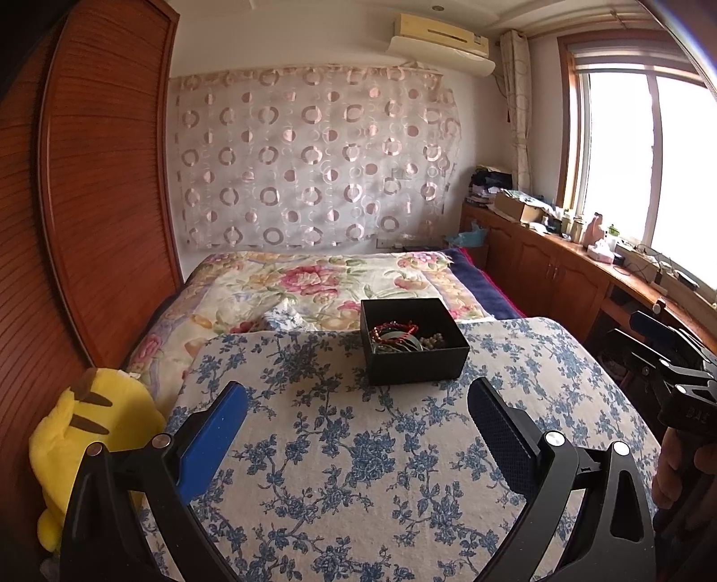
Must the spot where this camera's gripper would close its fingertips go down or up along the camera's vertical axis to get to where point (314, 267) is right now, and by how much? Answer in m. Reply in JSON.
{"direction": "up", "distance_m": 0.218}

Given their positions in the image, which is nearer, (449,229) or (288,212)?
(288,212)

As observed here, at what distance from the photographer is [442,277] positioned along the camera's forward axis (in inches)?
52.69

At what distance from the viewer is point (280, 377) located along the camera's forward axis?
1.156 feet

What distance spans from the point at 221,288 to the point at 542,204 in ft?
6.649

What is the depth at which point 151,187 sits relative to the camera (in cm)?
85.2

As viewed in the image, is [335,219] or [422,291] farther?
[335,219]

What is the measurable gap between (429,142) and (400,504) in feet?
7.532

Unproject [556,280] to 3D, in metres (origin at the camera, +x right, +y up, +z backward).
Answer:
(1.150, 0.143, -1.292)

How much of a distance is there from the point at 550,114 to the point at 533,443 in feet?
8.066

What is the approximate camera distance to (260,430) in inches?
10.89

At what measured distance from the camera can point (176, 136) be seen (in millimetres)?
1494

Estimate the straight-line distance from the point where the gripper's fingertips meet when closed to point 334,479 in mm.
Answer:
172

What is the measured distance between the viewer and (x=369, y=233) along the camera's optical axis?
222.0cm

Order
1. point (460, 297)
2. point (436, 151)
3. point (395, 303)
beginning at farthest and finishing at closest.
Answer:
point (436, 151)
point (460, 297)
point (395, 303)

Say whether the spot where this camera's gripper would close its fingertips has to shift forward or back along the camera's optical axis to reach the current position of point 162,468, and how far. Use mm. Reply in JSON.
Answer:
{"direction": "back", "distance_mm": 81}

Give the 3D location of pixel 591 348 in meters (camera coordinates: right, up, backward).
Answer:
(1.319, -0.250, -1.126)

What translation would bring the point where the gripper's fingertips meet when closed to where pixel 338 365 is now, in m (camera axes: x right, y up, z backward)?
(-0.027, -0.050, -0.246)

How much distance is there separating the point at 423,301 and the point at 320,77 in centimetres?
203.5

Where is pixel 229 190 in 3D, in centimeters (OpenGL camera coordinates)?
(-98.8, 88.0, -183.0)

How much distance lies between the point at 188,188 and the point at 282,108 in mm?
952

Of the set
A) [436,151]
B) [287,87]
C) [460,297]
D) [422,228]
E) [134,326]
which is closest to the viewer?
[134,326]

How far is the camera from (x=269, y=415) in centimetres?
29.6

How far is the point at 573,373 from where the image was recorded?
1.147 feet

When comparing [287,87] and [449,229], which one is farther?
[449,229]

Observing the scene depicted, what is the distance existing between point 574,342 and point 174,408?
0.683 m

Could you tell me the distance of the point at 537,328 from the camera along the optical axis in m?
0.460
